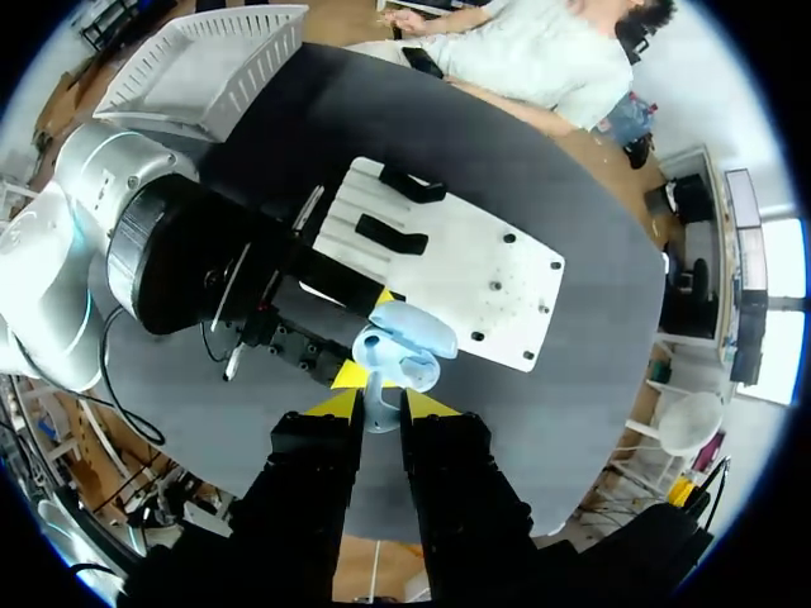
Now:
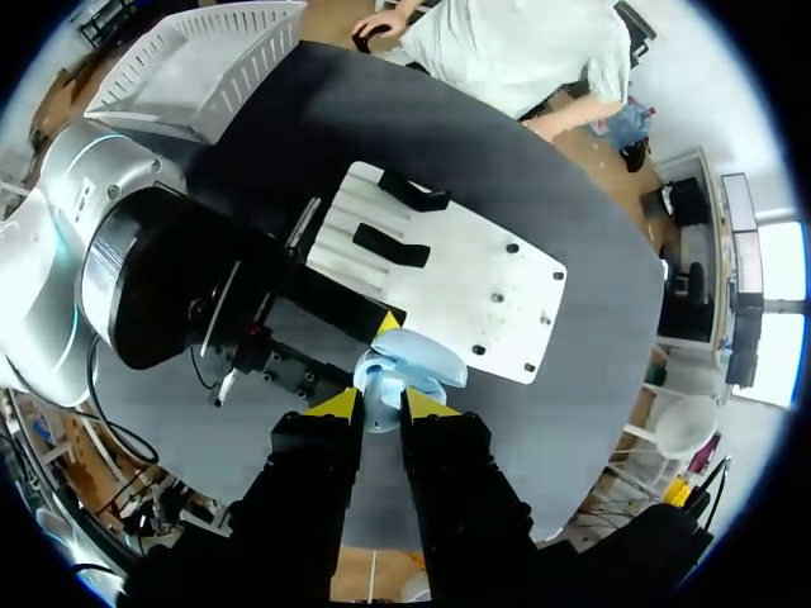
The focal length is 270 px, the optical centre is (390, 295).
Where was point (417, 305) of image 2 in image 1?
[417, 292]
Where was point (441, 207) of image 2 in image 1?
[439, 198]
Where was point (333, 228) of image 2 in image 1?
[337, 219]
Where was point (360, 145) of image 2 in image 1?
[362, 141]
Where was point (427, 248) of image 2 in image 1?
[425, 237]
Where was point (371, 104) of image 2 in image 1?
[373, 103]
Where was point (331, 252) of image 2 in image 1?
[335, 242]
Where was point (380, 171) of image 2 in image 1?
[381, 165]
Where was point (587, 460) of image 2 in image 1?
[589, 452]
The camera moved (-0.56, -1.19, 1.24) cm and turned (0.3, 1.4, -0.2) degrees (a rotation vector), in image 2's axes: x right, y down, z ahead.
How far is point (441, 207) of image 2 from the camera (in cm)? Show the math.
In image 1: (439, 198)
Lens distortion: small
Without the rotation = (439, 198) rotated by (-0.3, -1.4, 0.2) degrees = (432, 200)
Shift in x = 432 - 441 = -9 px, too small to triangulate
Depth by eye ≈ 23.7 cm
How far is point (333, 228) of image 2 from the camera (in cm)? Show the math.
In image 1: (337, 219)
Lens distortion: small
Without the rotation = (337, 219) rotated by (-0.3, -1.4, 0.2) degrees = (330, 220)
Shift in y = 220 - 228 = -8 px, too small to triangulate
Depth by eye ≈ 25.4 cm
